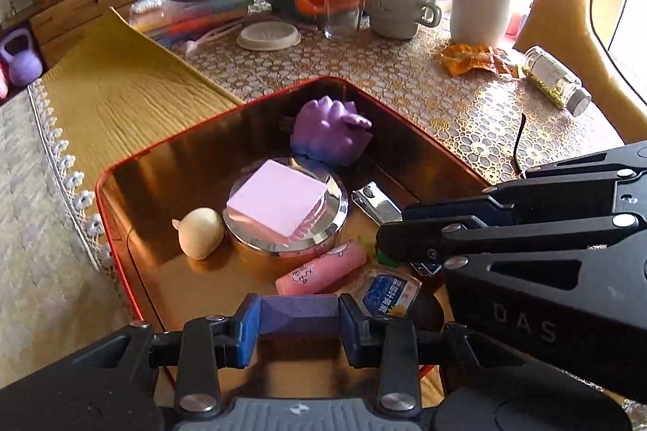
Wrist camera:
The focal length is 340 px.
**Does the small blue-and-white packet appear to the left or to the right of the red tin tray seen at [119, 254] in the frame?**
right

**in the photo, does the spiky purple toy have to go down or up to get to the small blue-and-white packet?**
down

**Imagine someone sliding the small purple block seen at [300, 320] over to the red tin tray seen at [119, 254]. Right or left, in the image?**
left

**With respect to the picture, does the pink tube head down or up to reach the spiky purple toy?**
up

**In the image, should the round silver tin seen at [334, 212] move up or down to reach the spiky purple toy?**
up

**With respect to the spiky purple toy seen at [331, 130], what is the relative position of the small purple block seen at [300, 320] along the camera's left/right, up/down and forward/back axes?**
2cm left, 10cm down and 6cm back

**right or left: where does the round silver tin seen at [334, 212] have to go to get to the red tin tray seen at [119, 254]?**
left

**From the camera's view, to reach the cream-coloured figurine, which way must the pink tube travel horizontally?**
left

